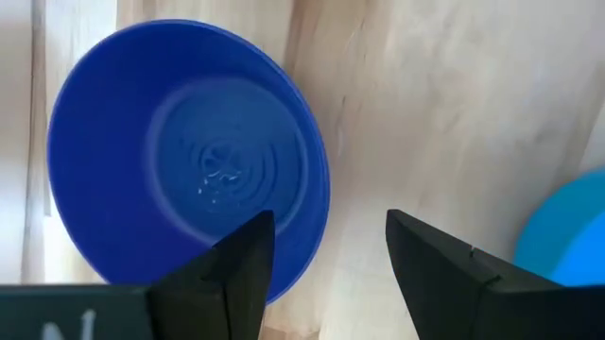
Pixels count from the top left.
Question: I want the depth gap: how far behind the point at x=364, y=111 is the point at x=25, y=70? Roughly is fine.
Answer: Around 29 millimeters, I think.

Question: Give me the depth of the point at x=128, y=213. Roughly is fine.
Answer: 158 millimeters or so.

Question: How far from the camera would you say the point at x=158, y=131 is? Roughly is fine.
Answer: Close to 165 millimeters.

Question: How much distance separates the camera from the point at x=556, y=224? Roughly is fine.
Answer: That's 118 millimeters.

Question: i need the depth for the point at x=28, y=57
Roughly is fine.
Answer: Around 174 millimeters.

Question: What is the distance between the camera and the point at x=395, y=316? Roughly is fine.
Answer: Looks like 163 millimeters.

